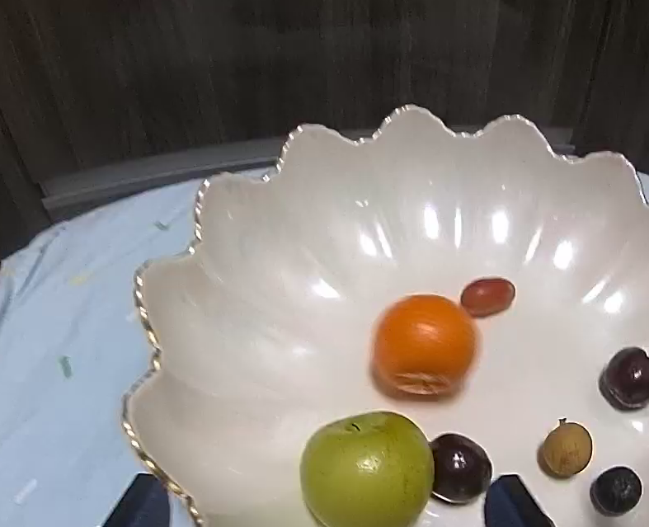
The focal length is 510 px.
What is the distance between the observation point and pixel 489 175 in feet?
0.90

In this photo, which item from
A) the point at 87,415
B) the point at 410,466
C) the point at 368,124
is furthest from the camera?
the point at 368,124

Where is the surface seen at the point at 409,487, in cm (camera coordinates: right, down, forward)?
(2.9, 7.4, 15.6)

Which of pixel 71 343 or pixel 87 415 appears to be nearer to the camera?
pixel 87 415

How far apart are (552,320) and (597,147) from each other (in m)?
0.37

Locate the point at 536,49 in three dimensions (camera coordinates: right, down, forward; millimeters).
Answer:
(201, -215, 433)

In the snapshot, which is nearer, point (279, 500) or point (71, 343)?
point (279, 500)

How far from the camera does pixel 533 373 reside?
0.744ft

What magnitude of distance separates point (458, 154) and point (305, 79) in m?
0.22

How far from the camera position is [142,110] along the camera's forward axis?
17.30 inches

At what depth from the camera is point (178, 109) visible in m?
0.45

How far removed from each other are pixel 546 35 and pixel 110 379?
0.46m

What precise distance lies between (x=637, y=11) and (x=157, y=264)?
499mm

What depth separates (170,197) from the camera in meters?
0.34

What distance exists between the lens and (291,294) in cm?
24.8

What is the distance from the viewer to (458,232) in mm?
276

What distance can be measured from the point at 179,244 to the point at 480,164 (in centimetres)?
18.5

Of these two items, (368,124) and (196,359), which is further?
(368,124)

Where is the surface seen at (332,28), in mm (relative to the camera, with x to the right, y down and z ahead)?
(7, -207, 410)

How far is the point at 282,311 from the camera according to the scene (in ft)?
0.79

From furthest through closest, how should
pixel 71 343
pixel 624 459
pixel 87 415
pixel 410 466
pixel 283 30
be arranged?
pixel 283 30
pixel 71 343
pixel 87 415
pixel 624 459
pixel 410 466

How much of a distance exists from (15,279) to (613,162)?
0.37 m

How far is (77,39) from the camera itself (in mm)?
376
